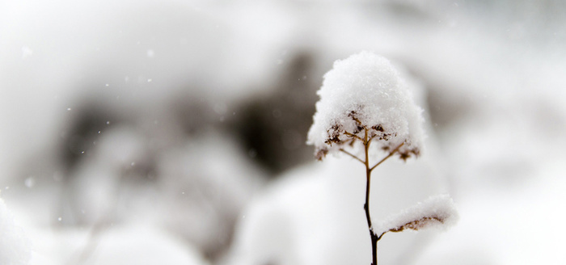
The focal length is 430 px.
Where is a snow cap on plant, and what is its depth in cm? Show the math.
Position in the image: (365, 109)
Opposite edges: (320, 98), (423, 122)
Span in the image = √((423 − 320)² + (122 − 98)²) = 106 px
True span ≈ 4.6 cm
Distance = focal length × true span / span in the image = 430 × 4.6 / 106 = 18.7 cm
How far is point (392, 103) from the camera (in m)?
0.184
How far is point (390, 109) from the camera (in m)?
0.181
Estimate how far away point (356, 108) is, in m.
0.178
